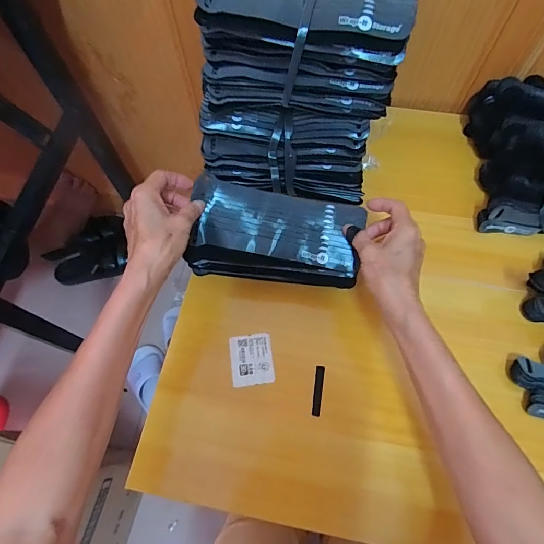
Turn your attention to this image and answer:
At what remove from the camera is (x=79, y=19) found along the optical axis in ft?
1.84

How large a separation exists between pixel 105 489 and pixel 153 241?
1.753ft

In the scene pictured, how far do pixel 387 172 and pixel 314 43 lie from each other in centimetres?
25.1

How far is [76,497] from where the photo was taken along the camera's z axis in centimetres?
27.2

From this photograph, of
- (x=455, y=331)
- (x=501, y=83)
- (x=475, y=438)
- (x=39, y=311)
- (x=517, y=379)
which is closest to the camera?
(x=475, y=438)

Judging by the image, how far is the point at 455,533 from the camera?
349 millimetres

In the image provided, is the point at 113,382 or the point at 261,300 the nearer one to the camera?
the point at 113,382

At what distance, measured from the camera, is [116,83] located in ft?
2.16

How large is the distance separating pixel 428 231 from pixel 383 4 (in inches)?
11.58

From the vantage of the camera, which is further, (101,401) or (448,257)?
(448,257)

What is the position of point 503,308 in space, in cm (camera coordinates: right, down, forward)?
(28.8, 4.5, 44.9)

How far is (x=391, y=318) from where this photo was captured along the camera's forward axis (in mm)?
330

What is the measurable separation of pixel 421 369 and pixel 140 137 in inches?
28.71

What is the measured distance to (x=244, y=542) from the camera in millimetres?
430

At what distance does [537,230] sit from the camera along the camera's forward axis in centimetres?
47.5

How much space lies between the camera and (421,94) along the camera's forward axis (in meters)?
0.57

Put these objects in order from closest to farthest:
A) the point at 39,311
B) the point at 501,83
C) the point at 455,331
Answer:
the point at 455,331
the point at 501,83
the point at 39,311

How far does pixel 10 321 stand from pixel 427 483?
0.66 meters

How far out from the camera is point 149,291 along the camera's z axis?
32.3cm

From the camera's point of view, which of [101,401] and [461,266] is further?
[461,266]

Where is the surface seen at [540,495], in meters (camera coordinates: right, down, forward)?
(0.192, 0.160, 0.259)

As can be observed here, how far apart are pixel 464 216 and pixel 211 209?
1.192 ft

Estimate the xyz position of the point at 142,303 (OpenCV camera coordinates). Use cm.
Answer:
(-11.5, 2.8, 32.1)
